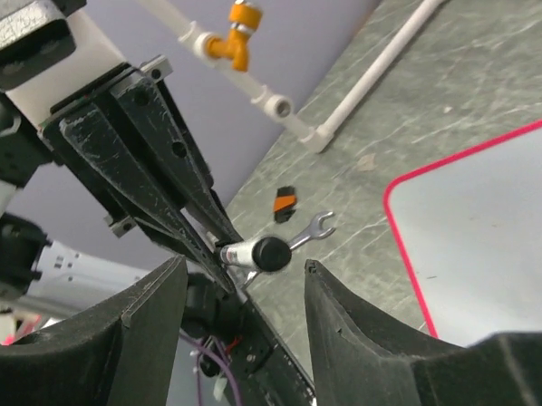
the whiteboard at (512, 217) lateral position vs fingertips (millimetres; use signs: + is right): 217
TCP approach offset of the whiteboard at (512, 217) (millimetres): 128
